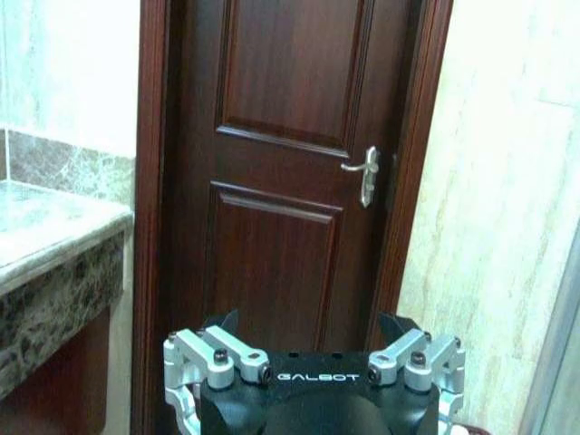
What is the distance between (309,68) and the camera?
2.853 feet

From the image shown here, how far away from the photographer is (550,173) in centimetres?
80.4

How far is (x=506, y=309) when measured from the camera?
2.846 ft

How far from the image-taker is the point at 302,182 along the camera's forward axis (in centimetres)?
91.9

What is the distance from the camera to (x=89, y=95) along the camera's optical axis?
79.7cm

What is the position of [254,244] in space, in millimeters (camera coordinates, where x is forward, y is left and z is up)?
(951, 124, -54)

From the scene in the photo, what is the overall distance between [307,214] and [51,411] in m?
0.745

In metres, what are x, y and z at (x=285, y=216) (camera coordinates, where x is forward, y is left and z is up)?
(0.935, 0.024, 0.014)

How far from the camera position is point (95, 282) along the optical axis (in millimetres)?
738

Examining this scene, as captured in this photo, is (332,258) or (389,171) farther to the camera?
(332,258)

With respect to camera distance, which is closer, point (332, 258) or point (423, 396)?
point (423, 396)

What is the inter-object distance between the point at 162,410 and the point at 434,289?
94.5cm

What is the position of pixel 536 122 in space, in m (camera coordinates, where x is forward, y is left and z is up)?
(0.784, -0.652, 0.199)

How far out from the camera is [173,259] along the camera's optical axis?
0.956 metres

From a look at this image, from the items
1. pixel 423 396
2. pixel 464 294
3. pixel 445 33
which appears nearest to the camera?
pixel 423 396

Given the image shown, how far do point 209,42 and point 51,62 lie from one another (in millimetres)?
414

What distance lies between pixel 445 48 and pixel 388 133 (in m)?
0.217

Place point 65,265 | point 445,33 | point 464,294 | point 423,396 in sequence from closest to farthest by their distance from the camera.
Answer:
point 423,396
point 65,265
point 445,33
point 464,294

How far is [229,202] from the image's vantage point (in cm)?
93.1

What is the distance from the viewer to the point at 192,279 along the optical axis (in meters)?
0.970

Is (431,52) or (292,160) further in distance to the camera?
(292,160)

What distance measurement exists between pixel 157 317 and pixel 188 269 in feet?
0.466

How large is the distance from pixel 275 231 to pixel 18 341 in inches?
24.30
